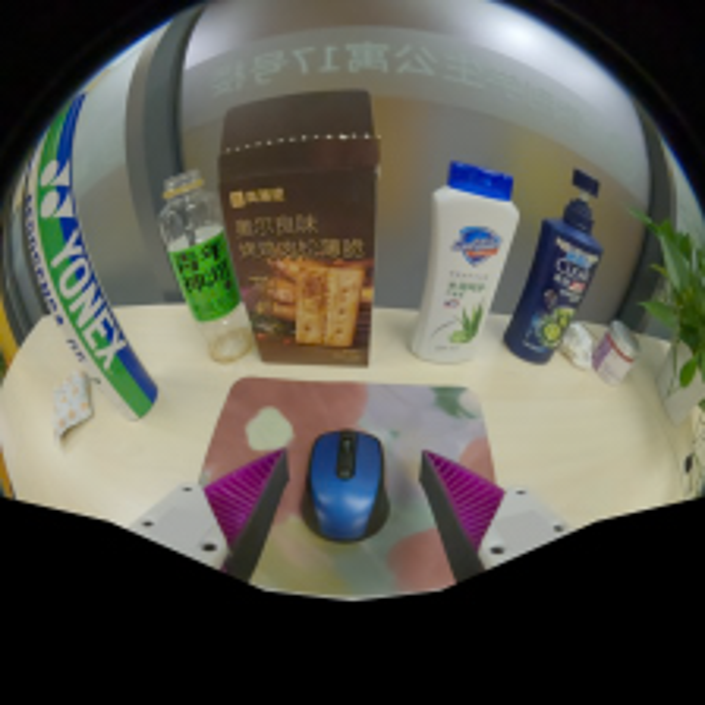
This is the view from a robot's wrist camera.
- depth offset the point at (420, 291) relative to the point at (404, 473) (meters): 0.267
- sensor-to-point at (376, 439) distance (meters): 0.208
- measured depth of the point at (184, 442) (meters): 0.222
- depth of the point at (379, 505) (meters): 0.169
- lens-to-point at (133, 366) distance (meters): 0.219
